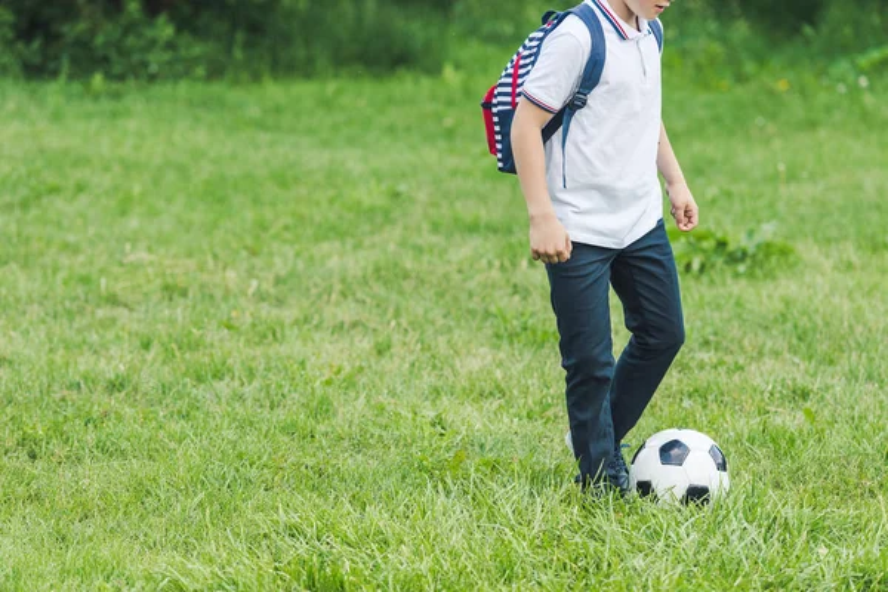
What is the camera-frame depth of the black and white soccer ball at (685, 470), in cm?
687.5
